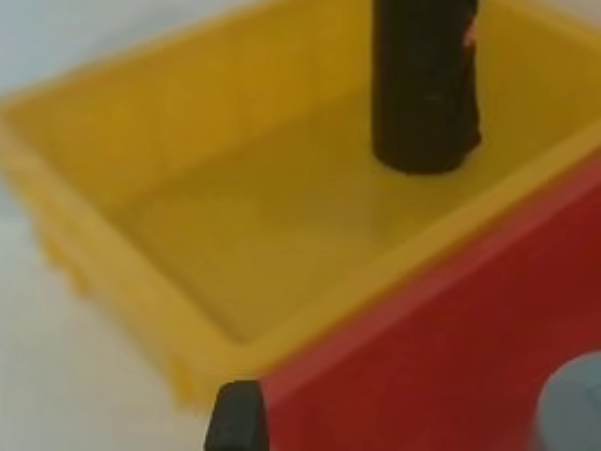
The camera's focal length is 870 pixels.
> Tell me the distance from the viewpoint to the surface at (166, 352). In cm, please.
30.1 cm.
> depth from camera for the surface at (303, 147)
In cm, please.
44.1 cm.
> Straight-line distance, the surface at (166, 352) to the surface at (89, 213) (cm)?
5.6 cm.
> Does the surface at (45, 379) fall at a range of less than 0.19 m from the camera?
No.
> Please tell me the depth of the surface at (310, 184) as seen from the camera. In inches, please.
16.6 in.
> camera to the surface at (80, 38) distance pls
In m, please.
0.545 m.
